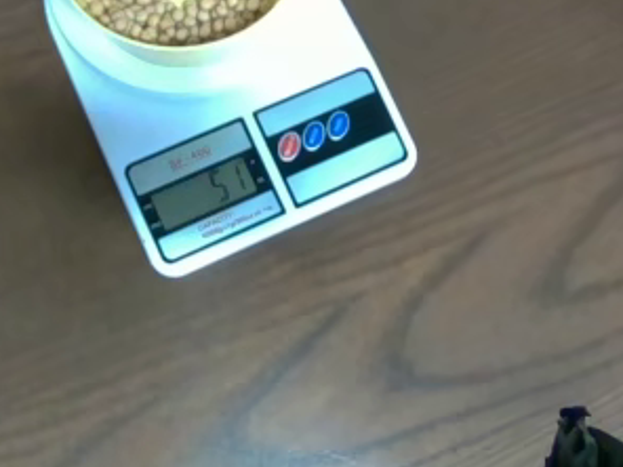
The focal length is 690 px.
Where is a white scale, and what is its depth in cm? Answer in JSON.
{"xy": [251, 139], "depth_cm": 35.6}
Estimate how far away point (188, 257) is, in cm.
34.6
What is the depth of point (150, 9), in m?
0.34
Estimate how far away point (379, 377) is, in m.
0.35
